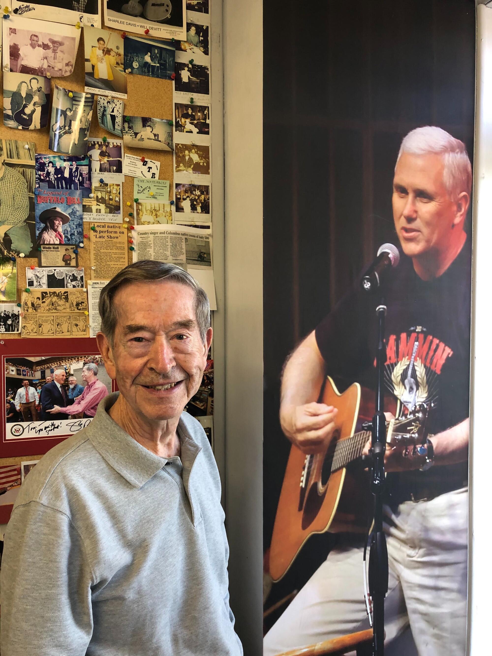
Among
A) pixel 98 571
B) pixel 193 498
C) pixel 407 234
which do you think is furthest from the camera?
pixel 407 234

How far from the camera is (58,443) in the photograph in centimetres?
132

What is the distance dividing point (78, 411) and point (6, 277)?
39 centimetres

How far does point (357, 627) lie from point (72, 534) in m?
0.85

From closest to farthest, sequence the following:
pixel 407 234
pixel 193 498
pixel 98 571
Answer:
pixel 98 571 < pixel 193 498 < pixel 407 234

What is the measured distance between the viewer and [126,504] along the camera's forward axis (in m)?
0.95

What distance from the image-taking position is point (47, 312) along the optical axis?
1318 mm

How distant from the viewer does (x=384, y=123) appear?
132 cm

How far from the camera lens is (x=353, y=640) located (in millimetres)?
1312

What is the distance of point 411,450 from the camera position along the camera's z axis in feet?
4.52

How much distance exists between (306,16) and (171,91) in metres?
0.43

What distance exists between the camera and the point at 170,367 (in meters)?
1.00

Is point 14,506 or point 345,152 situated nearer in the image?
point 14,506

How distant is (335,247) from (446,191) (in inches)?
16.2

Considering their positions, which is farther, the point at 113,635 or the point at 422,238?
the point at 422,238

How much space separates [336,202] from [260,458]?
660mm

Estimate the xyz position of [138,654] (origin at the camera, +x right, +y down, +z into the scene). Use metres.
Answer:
(-0.20, 0.62, 0.96)

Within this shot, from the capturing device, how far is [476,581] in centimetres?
152

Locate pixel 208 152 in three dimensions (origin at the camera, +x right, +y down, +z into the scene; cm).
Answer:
(-11, -51, 147)

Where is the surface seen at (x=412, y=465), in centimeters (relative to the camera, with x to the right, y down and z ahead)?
(46, 38, 138)

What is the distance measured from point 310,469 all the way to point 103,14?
1.31 metres

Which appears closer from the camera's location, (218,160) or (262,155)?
(262,155)

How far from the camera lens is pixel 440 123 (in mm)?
1402
